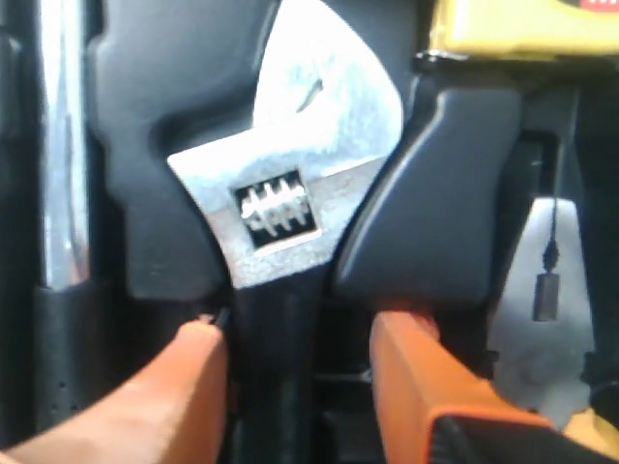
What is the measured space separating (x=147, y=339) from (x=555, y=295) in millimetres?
93

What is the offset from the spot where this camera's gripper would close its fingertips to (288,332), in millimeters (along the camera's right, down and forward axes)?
(-4, -6, -17)

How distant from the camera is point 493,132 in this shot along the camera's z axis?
0.10m

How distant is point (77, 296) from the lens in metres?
0.10

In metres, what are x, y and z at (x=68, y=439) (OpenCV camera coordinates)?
(-0.031, 0.029, 0.062)

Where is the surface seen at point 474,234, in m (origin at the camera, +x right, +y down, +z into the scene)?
(0.034, 0.005, 0.098)

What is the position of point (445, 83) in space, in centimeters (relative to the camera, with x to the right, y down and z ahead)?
(2.7, -2.5, 9.5)

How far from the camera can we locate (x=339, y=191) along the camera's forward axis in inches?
3.83

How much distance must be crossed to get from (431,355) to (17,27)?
10.4cm

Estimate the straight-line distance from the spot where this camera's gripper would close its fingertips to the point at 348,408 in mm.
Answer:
19

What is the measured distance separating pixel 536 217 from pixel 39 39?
0.11 m

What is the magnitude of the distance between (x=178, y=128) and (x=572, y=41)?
78 mm

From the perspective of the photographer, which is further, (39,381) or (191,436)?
(39,381)

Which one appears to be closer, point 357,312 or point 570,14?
point 570,14

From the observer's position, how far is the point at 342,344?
4.50 inches

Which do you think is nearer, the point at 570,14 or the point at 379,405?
the point at 570,14

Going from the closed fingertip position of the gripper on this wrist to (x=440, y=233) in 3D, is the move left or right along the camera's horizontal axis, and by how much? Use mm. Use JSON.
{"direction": "right", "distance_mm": 28}

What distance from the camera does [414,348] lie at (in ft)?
0.31

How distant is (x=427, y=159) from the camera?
96mm

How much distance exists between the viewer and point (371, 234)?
0.321 feet

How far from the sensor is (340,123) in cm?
9.5

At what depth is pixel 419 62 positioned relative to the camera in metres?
0.10

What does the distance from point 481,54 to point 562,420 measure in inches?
3.32
